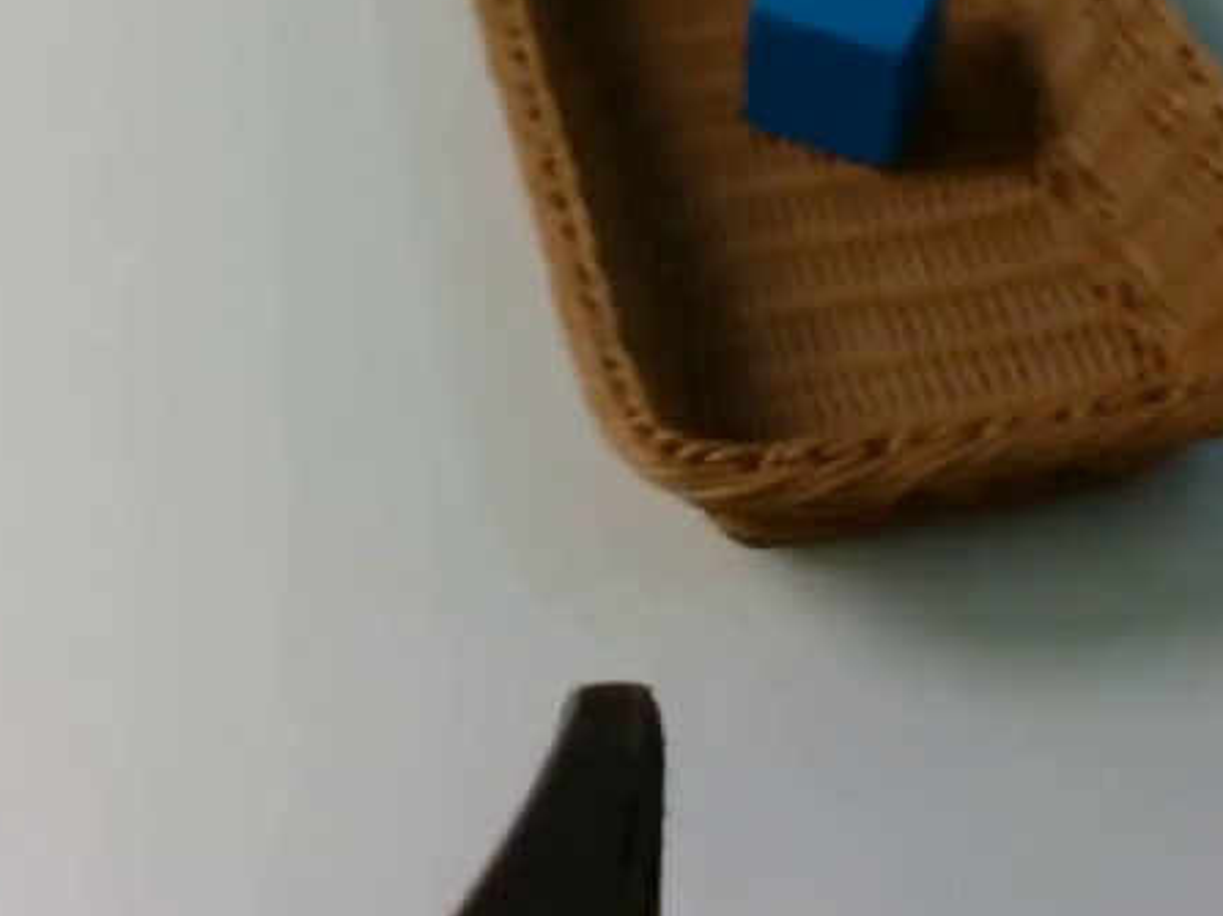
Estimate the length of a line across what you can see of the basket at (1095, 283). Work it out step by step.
True span ≈ 19.8 cm
Edges: (536, 208), (1183, 24)
Span in pixels = √((1183 − 536)² + (208 − 24)²) = 673 px
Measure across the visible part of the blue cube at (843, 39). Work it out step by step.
True span ≈ 6.0 cm
Edges: (749, 12), (931, 65)
Span in pixels = √((931 − 749)² + (65 − 12)²) = 190 px
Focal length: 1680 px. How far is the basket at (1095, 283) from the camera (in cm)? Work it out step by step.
Depth = focal length × true span / span in pixels = 1680 × 19.8 / 673 = 49.4 cm
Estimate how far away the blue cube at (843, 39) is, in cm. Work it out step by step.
Depth = focal length × true span / span in pixels = 1680 × 6.0 / 190 = 53.1 cm
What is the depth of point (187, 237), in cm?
53.9
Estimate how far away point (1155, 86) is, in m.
0.492
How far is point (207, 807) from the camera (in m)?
0.420
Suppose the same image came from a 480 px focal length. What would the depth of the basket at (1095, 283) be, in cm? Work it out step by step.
Depth = focal length × true span / span in pixels = 480 × 19.8 / 673 = 14.1 cm
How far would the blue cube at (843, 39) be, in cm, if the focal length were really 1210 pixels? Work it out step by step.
Depth = focal length × true span / span in pixels = 1210 × 6.0 / 190 = 38.2 cm
